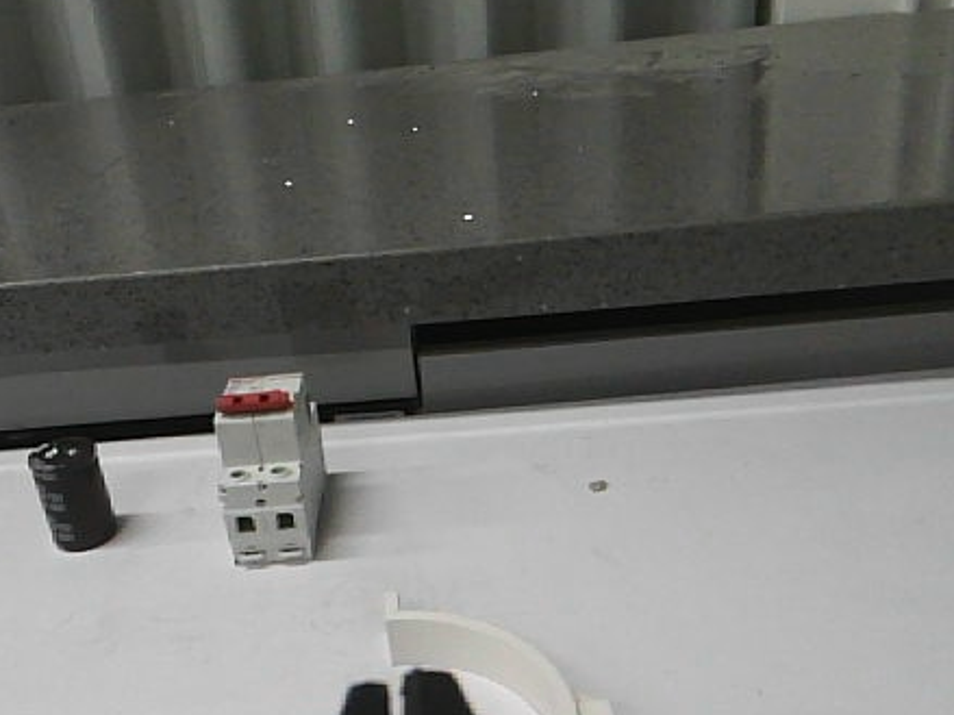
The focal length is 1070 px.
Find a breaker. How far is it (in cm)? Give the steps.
Pixel: (266, 418)
Endpoints: (265, 378), (277, 562)
Apparent span = √((277 − 265)² + (562 − 378)²) = 184 px
Real span ≈ 8.1 cm
Distance from the camera = focal length × real span ÷ apparent span = 1070 × 8.1 ÷ 184 = 47.1 cm
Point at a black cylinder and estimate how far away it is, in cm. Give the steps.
Pixel: (64, 466)
Endpoints: (57, 439), (87, 548)
Apparent span = √((87 − 57)² + (548 − 439)²) = 113 px
Real span ≈ 5.2 cm
Distance from the camera = focal length × real span ÷ apparent span = 1070 × 5.2 ÷ 113 = 49.2 cm
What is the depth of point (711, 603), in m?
0.42
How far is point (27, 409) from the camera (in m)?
0.60
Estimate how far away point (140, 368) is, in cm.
58.0
